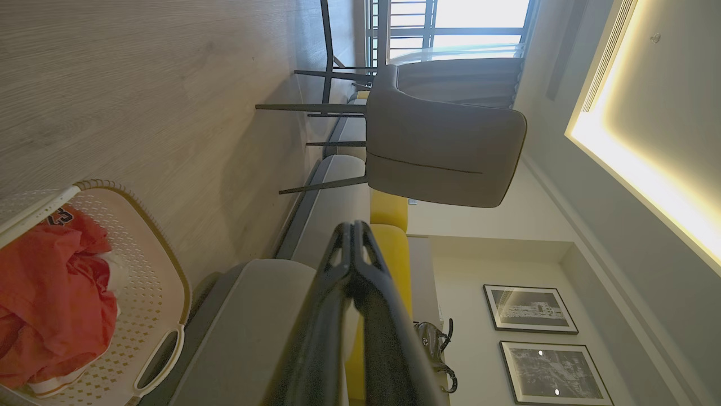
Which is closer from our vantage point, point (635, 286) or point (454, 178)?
point (454, 178)

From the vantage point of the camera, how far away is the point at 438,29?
371.3cm

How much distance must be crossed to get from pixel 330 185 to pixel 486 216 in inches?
91.09

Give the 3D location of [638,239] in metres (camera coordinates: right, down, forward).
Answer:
(2.249, 0.378, 2.100)

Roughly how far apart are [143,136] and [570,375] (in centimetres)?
290.8

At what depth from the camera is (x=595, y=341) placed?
221.6 centimetres

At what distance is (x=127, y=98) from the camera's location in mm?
513

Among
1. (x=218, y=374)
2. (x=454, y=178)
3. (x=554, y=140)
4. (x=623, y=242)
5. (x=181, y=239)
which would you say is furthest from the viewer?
(x=554, y=140)

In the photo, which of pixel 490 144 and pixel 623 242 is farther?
pixel 623 242

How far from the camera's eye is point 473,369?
2093 millimetres

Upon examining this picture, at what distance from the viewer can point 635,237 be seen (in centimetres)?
212.8

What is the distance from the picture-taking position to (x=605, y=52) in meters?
2.185

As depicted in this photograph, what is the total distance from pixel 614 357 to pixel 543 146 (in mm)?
2364

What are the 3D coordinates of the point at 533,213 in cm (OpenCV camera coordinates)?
(191.9, 22.8, 297.3)

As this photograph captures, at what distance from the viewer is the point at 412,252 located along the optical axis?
2.601 meters

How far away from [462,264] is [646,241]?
1485 millimetres

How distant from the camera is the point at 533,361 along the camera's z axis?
2.107 metres

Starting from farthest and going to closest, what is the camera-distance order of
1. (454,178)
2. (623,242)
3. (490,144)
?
(623,242), (454,178), (490,144)

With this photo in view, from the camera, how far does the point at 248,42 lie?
3.106 ft

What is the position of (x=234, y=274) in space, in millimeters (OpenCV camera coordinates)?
(-334, 219, 731)

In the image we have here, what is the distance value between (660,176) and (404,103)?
2.128 m

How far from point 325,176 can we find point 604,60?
2.555 m

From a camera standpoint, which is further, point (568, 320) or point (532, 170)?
point (532, 170)
